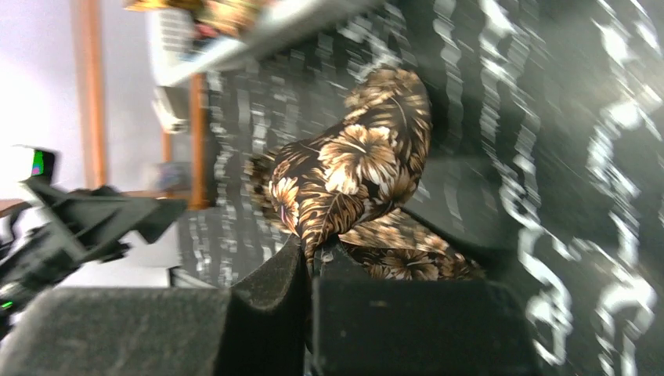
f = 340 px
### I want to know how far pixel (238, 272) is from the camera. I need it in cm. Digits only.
53.4

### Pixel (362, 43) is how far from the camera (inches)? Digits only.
12.4

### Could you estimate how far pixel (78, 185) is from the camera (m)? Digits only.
0.616

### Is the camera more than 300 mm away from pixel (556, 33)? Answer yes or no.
no

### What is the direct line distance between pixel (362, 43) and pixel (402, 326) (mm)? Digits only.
321

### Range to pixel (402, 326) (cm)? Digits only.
3.1

